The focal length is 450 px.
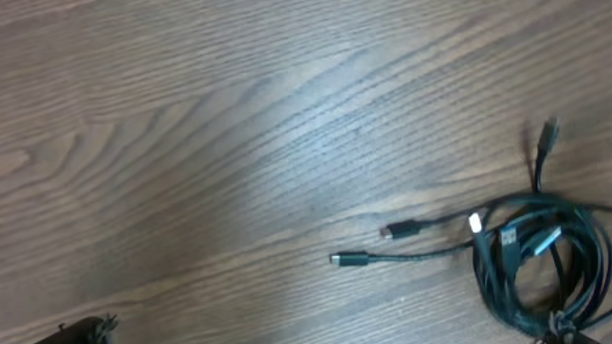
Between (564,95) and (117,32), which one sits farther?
(564,95)

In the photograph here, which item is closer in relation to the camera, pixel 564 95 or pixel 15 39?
pixel 15 39

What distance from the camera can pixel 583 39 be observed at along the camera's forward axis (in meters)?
0.375

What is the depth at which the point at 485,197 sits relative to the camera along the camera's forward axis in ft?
1.207

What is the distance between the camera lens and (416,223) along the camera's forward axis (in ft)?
1.190

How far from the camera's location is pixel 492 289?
36.3cm

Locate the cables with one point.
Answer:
(539, 255)

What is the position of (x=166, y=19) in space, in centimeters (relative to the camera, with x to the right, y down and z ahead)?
(-10.5, -11.5, 35.0)

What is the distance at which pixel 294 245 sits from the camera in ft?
1.168

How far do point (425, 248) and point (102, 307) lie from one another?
0.257 m

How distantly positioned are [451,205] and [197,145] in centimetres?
21.0

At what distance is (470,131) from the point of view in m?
0.367

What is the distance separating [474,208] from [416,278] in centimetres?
7.6

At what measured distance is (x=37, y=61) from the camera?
0.343 metres

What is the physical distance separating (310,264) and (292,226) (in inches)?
1.35

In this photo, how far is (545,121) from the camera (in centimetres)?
37.2

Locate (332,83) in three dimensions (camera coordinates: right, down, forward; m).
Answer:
(0.022, -0.070, 0.359)
